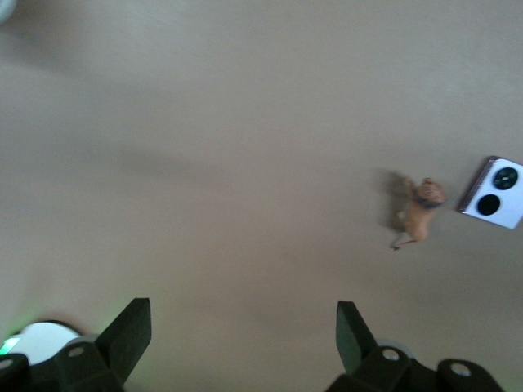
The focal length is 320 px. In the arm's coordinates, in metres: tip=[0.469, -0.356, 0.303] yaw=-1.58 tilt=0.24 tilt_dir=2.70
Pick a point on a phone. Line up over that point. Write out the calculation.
Phone: at (492, 192)
Spot straight below the gripper: (277, 179)
Gap right in the image ≈ 0.284 m
Gap up in the image ≈ -0.011 m
Image right, in the arm's axes = (cos(yaw), sin(yaw)) = (cos(-1.58), sin(-1.58)) = (-0.009, -1.000)
Image up, in the arm's axes = (-sin(yaw), cos(yaw)) = (1.000, -0.009)
Move = gap right · image right + gap up · image up = 0.284 · (-0.009, -1.000) + (-0.011) · (1.000, -0.009) = (-0.014, -0.284) m
New position = tip + move = (0.469, -0.356) + (-0.014, -0.284) = (0.455, -0.640) m
Distance to move = √((-0.014)² + (-0.284)²) = 0.284 m
Lined up to begin with (within 0.02 m)? 0.284 ≥ 0.02, so no
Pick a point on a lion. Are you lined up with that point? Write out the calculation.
Lion: at (421, 211)
Spot straight below the gripper: (277, 179)
Gap right in the image ≈ 0.184 m
Gap up in the image ≈ -0.027 m
Image right, in the arm's axes = (cos(yaw), sin(yaw)) = (cos(-1.58), sin(-1.58)) = (-0.009, -1.000)
Image up, in the arm's axes = (-sin(yaw), cos(yaw)) = (1.000, -0.009)
Move = gap right · image right + gap up · image up = 0.184 · (-0.009, -1.000) + (-0.027) · (1.000, -0.009) = (-0.029, -0.184) m
New position = tip + move = (0.469, -0.356) + (-0.029, -0.184) = (0.440, -0.540) m
Distance to move = √((-0.029)² + (-0.184)²) = 0.186 m
Lined up (within 0.02 m)? 0.186 ≥ 0.02, so no
